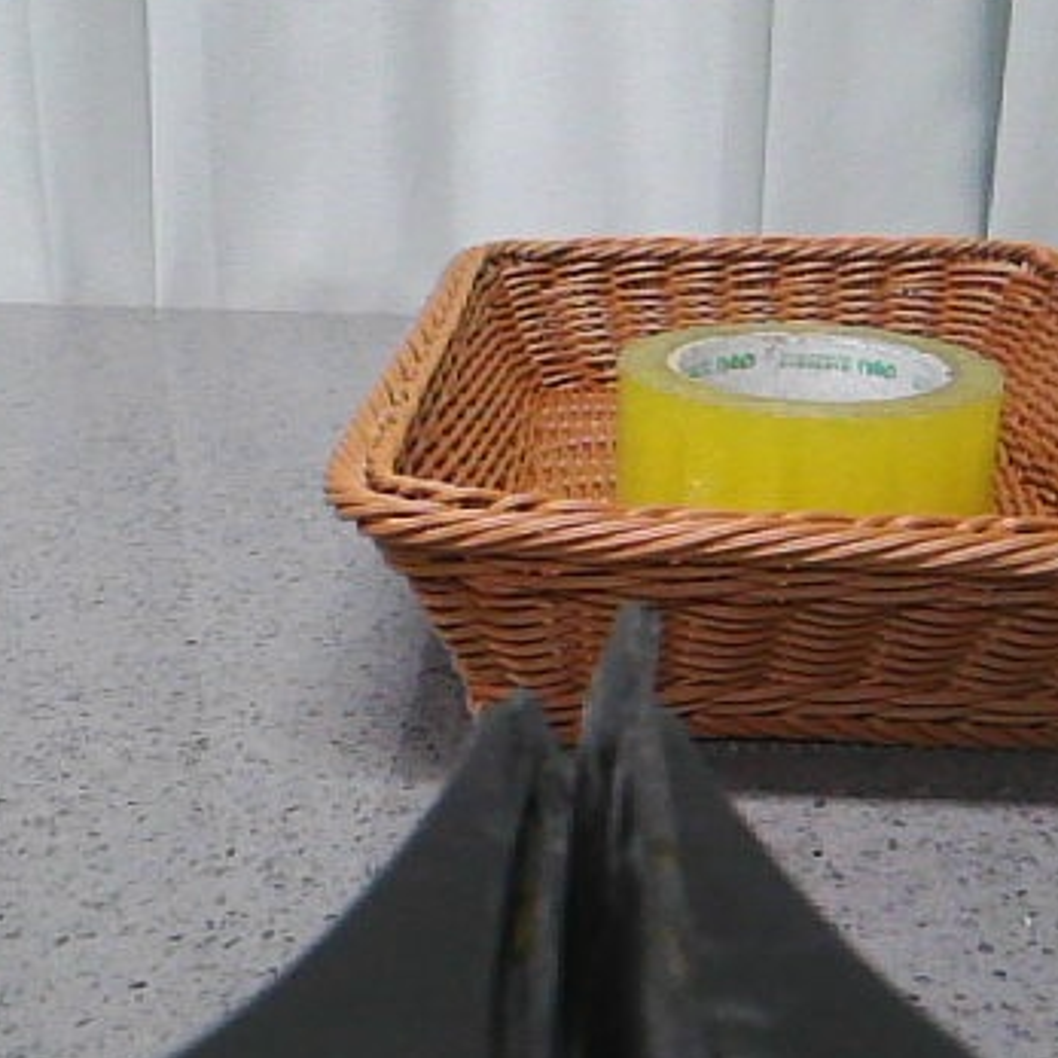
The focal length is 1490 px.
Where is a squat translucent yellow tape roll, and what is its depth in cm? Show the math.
Location: (757, 416)
Endpoints: (621, 409), (999, 425)
Apparent span = sqrt((999 - 621)^2 + (425 - 409)^2) = 378 px
Actual span ≈ 10.4 cm
Distance from the camera = focal length * actual span / apparent span = 1490 * 10.4 / 378 = 41.0 cm
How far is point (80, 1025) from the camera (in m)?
0.255
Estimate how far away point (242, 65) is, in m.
0.750
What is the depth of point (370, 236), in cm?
78.2
